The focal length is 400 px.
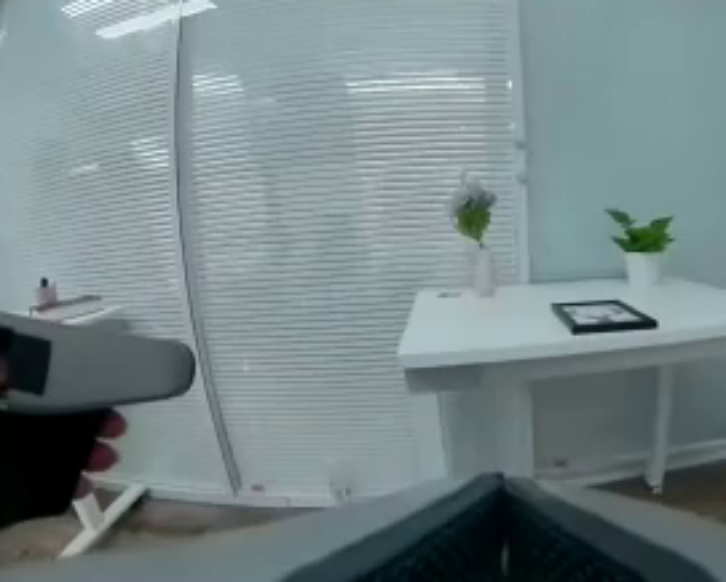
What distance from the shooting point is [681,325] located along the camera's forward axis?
1.710 ft

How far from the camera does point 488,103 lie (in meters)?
1.081

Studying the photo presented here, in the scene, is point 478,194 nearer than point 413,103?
Yes

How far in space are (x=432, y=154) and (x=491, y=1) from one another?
512 mm

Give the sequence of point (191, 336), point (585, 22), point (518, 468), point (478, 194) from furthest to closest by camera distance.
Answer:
point (191, 336) → point (518, 468) → point (585, 22) → point (478, 194)

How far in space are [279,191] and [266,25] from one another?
1.703 ft

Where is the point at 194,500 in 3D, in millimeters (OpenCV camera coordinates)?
(-670, 755, 1504)

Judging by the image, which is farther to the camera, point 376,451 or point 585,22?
point 376,451

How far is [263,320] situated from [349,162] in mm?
546

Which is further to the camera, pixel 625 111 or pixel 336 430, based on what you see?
pixel 336 430

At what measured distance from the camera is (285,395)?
4.484ft

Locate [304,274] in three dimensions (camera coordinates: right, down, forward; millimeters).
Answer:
(-176, -48, 1281)

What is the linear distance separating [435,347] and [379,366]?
2.210 ft

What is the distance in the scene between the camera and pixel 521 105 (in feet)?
3.449

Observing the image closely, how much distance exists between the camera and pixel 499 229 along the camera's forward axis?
113.3cm

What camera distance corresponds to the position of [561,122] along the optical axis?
104.1 cm

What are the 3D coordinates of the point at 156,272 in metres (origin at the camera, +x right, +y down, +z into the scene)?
(-0.679, -0.058, 1.386)

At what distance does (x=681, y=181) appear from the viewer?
38.45 inches

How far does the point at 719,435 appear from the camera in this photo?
1060 millimetres

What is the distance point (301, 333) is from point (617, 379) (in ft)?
3.318

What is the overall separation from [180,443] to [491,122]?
1.505m

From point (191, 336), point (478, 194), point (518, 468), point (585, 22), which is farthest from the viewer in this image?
point (191, 336)

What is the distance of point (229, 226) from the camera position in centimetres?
131.0
